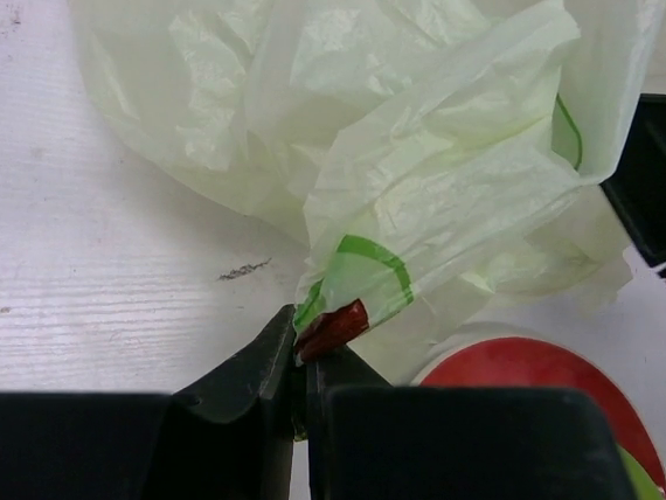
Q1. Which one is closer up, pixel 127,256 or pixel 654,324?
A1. pixel 127,256

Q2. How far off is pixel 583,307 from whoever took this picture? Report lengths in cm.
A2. 32.5

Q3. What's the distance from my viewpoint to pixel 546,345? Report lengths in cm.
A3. 27.6

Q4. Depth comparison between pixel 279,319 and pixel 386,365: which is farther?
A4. pixel 386,365

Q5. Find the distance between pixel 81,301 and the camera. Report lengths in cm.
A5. 20.3

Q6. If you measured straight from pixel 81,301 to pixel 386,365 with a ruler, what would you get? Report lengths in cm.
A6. 15.4

